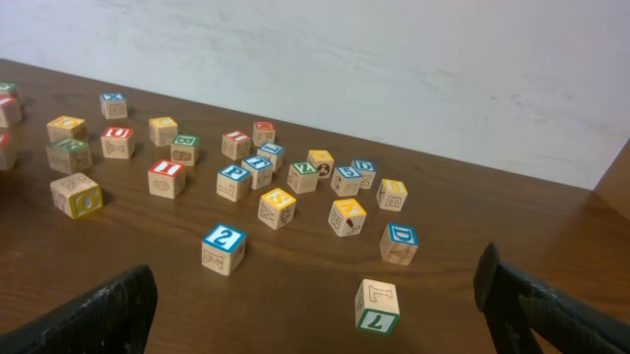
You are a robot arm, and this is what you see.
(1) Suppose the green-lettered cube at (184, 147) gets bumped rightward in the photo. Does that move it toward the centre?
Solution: yes
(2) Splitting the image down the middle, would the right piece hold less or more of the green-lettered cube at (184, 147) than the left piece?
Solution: less
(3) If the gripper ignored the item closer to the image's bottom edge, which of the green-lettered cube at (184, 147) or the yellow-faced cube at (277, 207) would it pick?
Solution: the green-lettered cube
